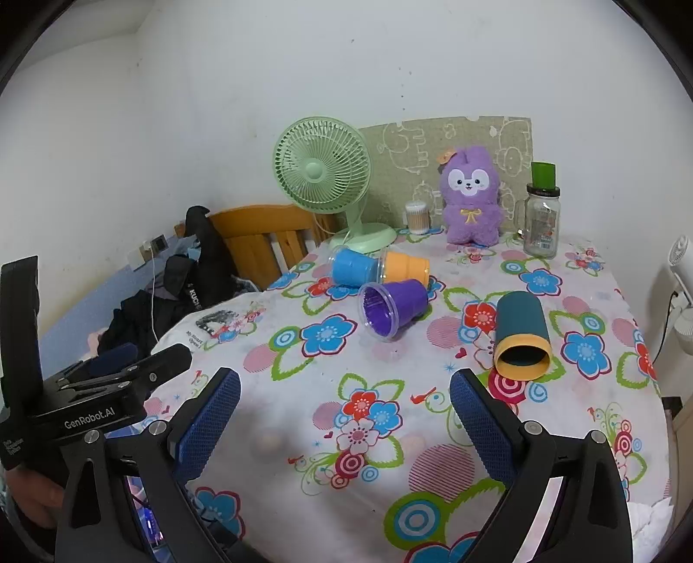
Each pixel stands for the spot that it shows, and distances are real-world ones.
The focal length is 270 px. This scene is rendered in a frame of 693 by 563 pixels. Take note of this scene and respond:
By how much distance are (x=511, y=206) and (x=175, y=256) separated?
47.87 inches

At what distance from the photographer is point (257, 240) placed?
3.152ft

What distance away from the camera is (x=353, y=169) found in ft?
1.58

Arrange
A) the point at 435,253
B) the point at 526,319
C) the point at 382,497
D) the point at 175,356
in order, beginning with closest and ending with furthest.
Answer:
the point at 175,356 < the point at 382,497 < the point at 526,319 < the point at 435,253

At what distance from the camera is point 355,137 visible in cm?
44.8

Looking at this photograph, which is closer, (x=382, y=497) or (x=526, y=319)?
(x=382, y=497)

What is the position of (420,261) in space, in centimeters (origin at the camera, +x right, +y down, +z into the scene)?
(12.1, -5.6, 40.8)

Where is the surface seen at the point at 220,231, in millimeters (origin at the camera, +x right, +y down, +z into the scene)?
(-532, -277, 1033)

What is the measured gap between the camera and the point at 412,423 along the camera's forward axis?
24.0cm

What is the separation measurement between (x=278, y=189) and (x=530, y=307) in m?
0.81

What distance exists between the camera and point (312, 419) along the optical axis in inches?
10.71

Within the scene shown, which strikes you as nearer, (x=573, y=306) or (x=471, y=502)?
(x=471, y=502)

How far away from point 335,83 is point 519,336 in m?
0.71

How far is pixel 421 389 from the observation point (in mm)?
273

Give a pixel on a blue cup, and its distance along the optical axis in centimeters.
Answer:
(354, 268), 45.5 centimeters

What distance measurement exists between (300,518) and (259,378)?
204 millimetres

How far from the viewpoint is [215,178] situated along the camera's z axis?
928 mm

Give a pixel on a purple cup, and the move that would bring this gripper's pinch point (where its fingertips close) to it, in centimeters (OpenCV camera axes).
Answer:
(392, 309), offset (5.6, -2.1, 18.6)

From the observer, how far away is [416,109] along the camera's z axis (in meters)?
0.51

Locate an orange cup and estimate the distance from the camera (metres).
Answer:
(405,266), 0.404 metres
